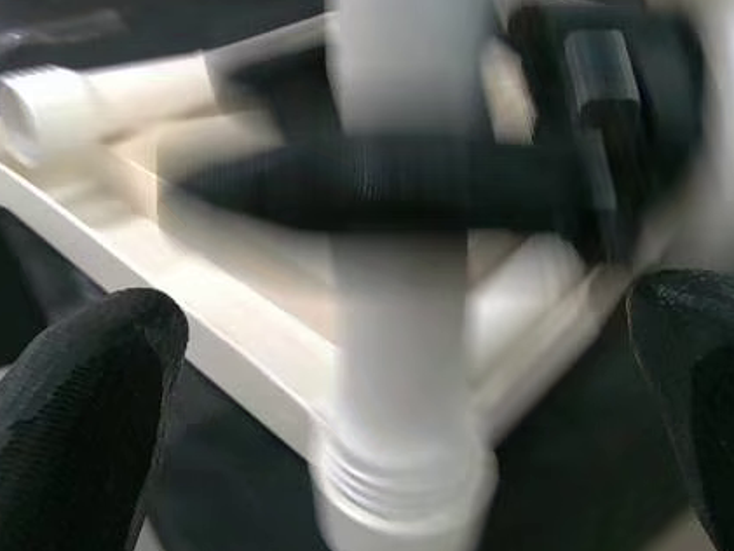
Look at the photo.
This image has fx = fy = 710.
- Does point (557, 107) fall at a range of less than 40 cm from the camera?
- Yes.
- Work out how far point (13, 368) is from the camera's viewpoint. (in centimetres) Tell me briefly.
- Approximately 7.5 cm.
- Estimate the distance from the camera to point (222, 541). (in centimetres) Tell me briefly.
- 24.6 cm from the camera.
